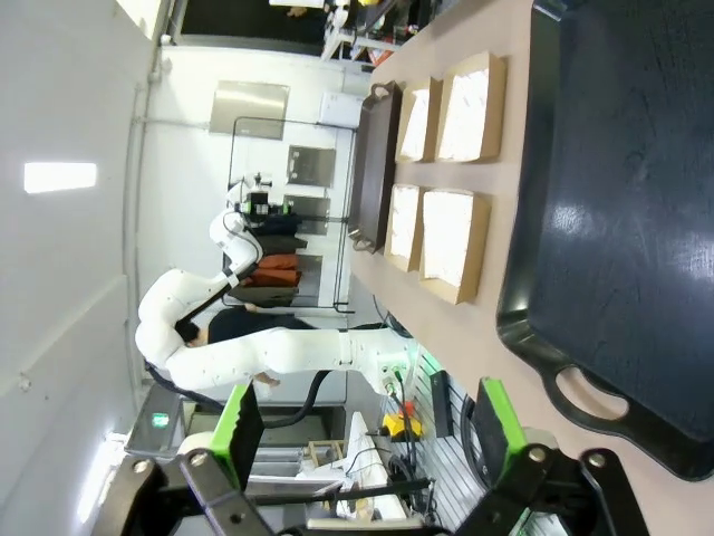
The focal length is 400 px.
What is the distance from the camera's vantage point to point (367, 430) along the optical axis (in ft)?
3.991

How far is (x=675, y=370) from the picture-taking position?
22.1cm

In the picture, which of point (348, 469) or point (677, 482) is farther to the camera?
point (348, 469)

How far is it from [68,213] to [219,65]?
240.9cm

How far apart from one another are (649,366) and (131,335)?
4.467m

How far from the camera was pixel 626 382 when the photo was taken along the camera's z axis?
0.873 ft

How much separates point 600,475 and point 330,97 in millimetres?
4611

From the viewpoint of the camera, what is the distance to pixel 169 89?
377.6 cm

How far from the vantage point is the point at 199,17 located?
3.707m

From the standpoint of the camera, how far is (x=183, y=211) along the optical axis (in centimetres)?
407.7

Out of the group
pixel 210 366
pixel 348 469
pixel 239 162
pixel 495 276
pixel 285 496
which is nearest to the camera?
pixel 495 276

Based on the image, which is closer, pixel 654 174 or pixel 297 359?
pixel 654 174

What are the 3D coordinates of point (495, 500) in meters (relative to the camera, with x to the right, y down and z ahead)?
(0.030, 0.049, 0.076)

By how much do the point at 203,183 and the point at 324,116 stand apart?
4.947ft

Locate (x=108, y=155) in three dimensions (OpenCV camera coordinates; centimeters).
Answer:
(-220.8, -106.3, 301.2)

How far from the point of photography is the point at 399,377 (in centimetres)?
104.6

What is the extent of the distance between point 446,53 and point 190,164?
13.111 ft

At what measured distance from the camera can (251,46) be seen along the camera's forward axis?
12.856ft

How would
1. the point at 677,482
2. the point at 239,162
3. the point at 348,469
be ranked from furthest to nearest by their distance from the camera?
the point at 239,162
the point at 348,469
the point at 677,482

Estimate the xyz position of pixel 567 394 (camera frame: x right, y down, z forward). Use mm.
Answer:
(190, 108, 323)

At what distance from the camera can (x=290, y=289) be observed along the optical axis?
434.5 centimetres

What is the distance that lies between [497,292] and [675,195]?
0.264 metres

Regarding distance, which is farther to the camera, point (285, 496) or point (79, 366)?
point (79, 366)
